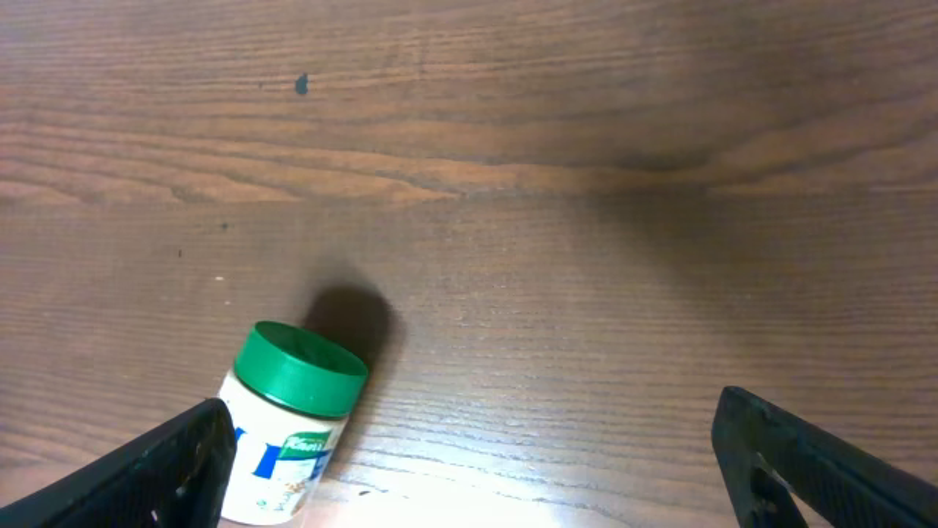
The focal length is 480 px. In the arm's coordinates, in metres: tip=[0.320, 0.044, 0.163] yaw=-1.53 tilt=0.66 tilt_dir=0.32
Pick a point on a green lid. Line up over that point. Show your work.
Green lid: at (304, 373)
Where the gripper would land: (533, 388)
Error right in the picture ≈ -0.104 m
Error up in the picture ≈ 0.008 m
Picture right, in the arm's axes = (cos(yaw), sin(yaw)) = (cos(-1.53), sin(-1.53)) = (0.041, -0.999)
Picture up, in the arm's axes = (-sin(yaw), cos(yaw)) = (0.999, 0.041)
Move = error right × picture right + error up × picture up = -0.104 × (0.041, -0.999) + 0.008 × (0.999, 0.041) = (0.004, 0.104) m
New position = tip + move = (0.320, 0.044) + (0.004, 0.104) = (0.324, 0.148) m
Length of the move = √(0.004² + 0.104²) = 0.104 m
Already lined up (within 0.02 m)? 0.104 ≥ 0.02, so no
